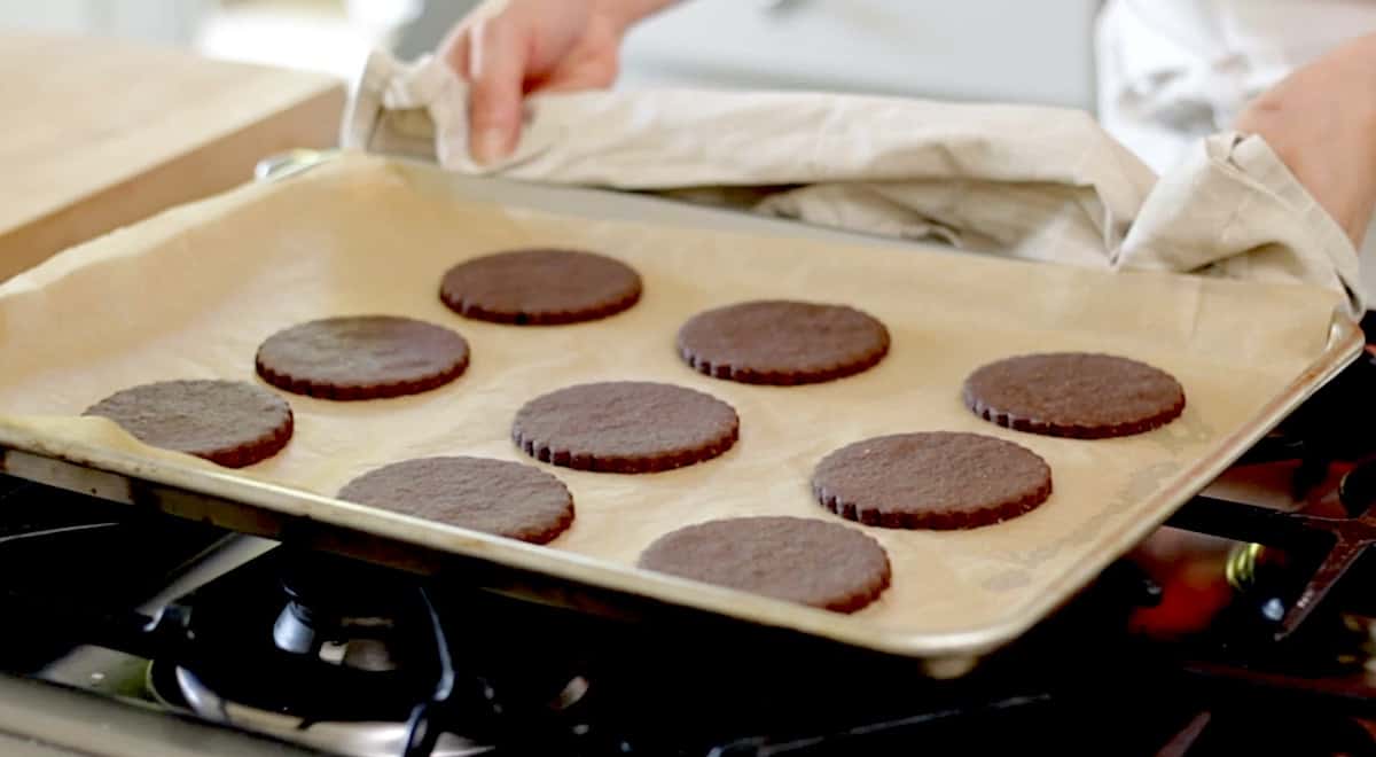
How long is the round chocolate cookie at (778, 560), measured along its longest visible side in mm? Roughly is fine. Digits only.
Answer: 77
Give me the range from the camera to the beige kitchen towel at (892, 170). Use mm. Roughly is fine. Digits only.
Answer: 1150
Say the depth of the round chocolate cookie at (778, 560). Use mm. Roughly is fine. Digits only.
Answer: 910
